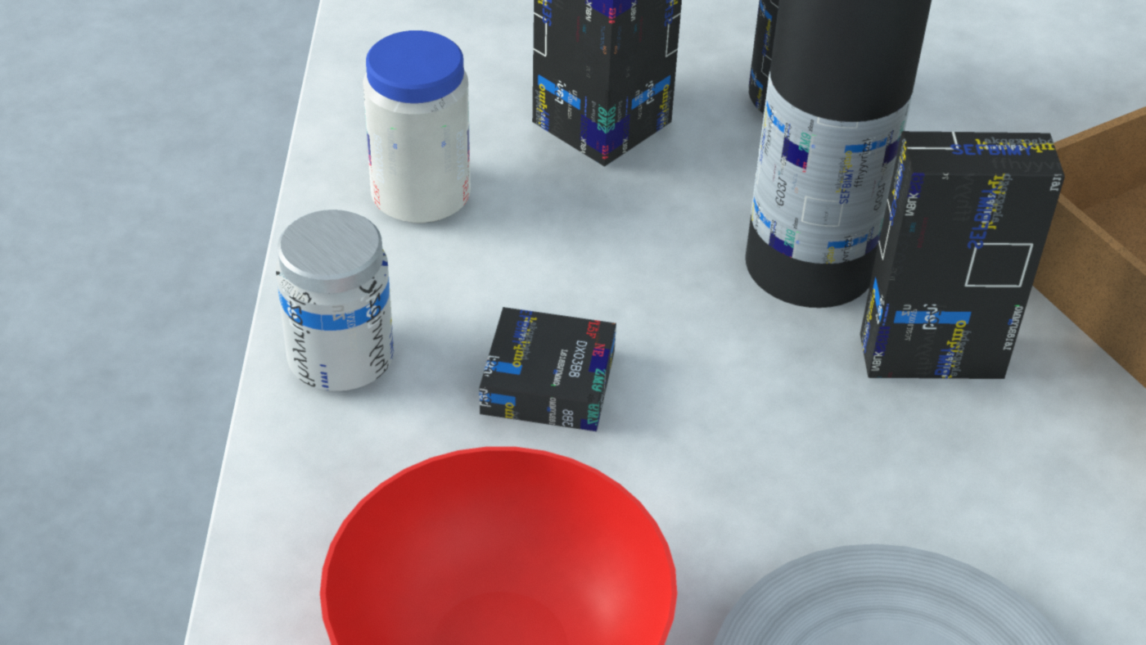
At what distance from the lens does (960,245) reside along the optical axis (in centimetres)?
100.4

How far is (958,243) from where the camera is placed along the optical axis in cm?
100.3

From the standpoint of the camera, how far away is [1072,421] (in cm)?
106.3

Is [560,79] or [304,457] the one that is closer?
[304,457]

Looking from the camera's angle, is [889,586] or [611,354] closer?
[889,586]

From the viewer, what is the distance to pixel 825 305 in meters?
1.127

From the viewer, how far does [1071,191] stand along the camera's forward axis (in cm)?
117.7

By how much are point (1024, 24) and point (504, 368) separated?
22.80 inches

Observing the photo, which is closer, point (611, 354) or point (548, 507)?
point (548, 507)

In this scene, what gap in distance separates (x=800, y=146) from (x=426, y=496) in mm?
314

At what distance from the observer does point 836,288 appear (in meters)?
1.117

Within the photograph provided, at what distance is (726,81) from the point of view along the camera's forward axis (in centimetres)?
130.1

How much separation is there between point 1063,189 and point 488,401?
43.1cm

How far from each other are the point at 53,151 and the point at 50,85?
170 millimetres

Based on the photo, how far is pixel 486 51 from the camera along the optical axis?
132.0cm

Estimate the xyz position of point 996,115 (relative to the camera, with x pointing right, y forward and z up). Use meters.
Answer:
(0.317, 1.280, 0.155)

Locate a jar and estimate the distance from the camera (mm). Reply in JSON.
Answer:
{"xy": [335, 299], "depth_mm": 1004}

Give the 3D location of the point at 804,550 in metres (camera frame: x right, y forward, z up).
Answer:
(0.133, 0.985, -0.131)
